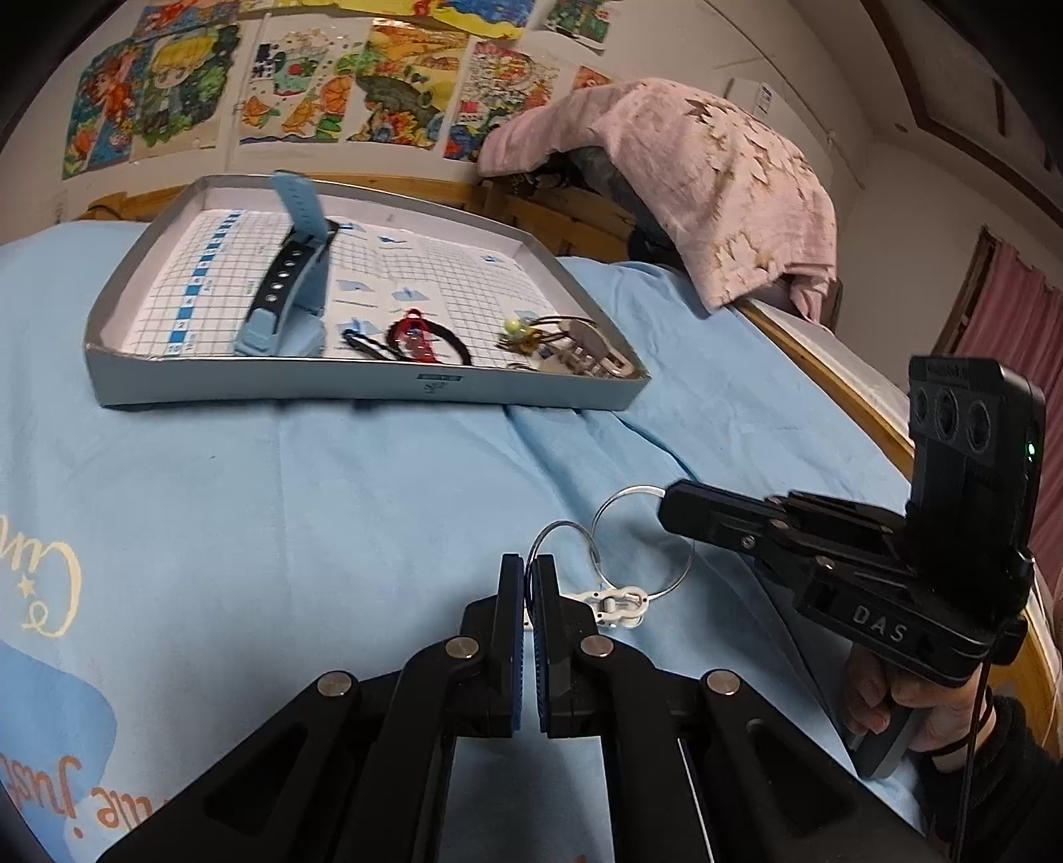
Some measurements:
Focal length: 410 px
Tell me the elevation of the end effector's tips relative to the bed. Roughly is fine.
3cm.
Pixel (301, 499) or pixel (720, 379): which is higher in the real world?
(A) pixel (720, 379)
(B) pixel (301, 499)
(A)
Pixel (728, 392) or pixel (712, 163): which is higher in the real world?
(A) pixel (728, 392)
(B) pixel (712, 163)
(B)
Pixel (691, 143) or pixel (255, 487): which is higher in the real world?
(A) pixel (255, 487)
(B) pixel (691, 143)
(B)
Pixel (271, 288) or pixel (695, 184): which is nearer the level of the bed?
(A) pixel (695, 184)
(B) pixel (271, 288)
(B)
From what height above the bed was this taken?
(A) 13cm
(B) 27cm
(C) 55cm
(A)
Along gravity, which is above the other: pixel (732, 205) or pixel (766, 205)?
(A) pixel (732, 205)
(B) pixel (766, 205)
(B)
